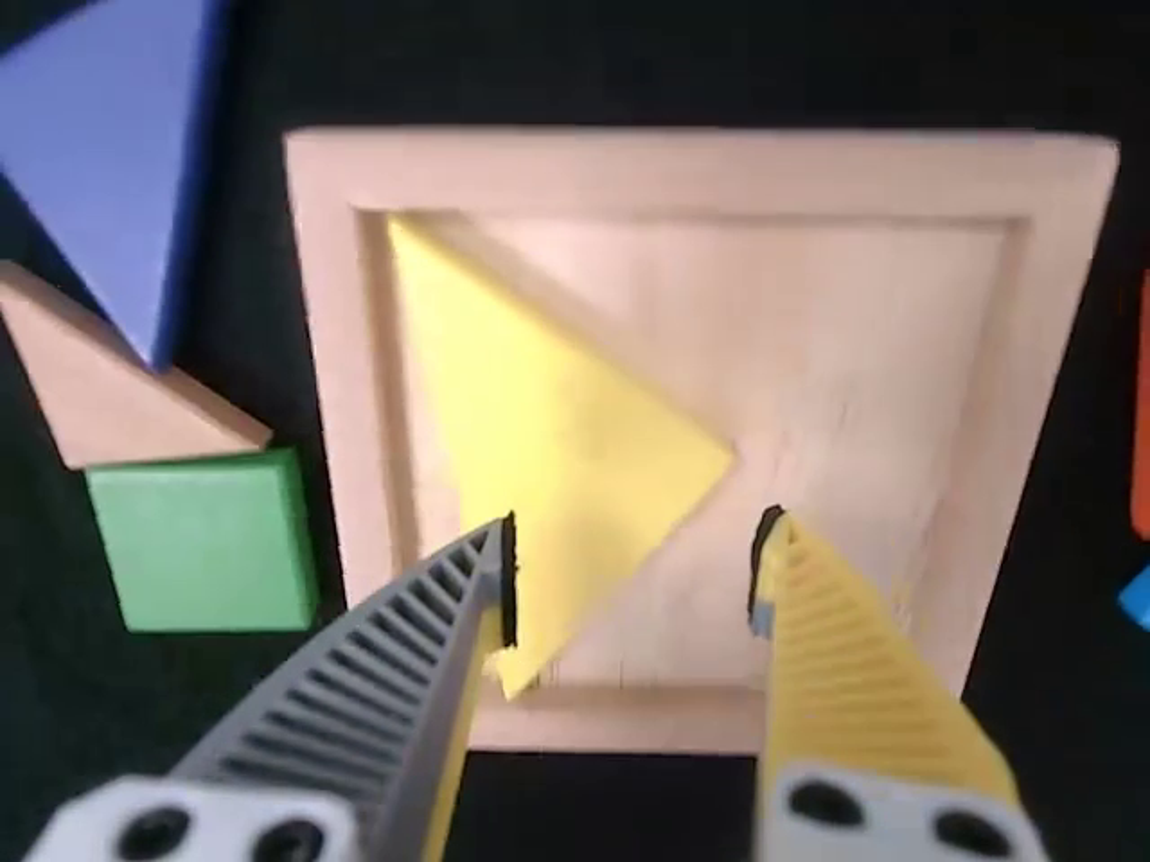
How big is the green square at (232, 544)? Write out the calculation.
Real size ≈ 3.7 cm
Opposite edges: (109, 557), (307, 537)
Apparent size = √((307 - 109)² + (557 - 537)²) = 199 px
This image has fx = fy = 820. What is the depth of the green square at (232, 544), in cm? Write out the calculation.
Depth = focal length · real size / apparent size = 820 · 3.7 / 199 = 15.2 cm
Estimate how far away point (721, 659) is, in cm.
16.7
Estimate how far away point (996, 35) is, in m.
0.12
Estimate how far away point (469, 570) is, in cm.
11.5
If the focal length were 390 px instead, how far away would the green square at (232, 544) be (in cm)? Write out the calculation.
Depth = focal length · real size / apparent size = 390 · 3.7 / 199 = 7.3 cm
